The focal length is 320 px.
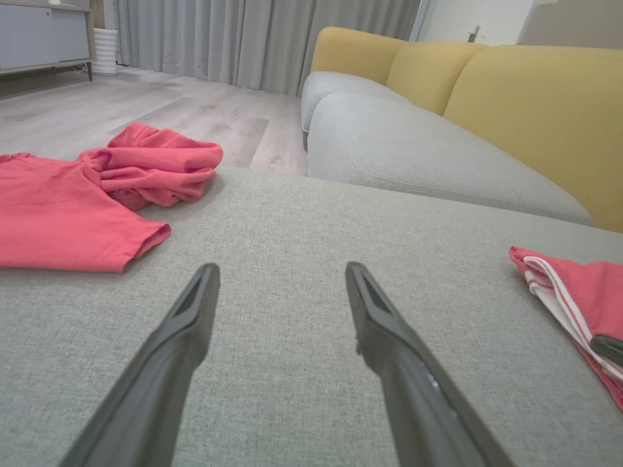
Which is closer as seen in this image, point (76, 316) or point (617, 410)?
point (76, 316)

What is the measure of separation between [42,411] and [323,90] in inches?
71.68

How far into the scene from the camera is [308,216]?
1.046ft

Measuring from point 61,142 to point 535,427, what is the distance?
1729mm

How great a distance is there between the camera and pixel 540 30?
1.534 metres

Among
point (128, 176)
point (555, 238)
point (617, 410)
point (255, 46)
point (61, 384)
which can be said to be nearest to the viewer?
point (61, 384)

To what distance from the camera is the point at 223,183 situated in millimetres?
361

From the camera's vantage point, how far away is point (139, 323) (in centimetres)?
17.4

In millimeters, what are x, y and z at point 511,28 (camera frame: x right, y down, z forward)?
(1037, -1064, 1740)

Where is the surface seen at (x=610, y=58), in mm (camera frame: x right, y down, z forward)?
(748, -439, 837)

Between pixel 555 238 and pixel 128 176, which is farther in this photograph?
pixel 555 238

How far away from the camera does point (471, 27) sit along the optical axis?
2.155m

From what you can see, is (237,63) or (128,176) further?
(237,63)

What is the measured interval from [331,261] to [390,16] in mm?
3764

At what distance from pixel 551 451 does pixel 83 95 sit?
2.694m

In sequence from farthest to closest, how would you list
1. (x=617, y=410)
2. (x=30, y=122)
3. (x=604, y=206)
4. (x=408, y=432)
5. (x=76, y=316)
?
1. (x=30, y=122)
2. (x=604, y=206)
3. (x=617, y=410)
4. (x=76, y=316)
5. (x=408, y=432)

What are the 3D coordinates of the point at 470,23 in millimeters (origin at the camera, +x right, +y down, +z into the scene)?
(1031, -1369, 2168)

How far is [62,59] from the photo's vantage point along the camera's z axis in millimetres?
2027

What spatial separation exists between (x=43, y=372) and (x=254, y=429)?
110 mm

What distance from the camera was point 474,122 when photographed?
53.04 inches

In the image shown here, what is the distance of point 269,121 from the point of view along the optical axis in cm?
229.2

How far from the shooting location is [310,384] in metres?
0.167

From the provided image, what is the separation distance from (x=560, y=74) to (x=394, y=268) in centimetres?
105.7
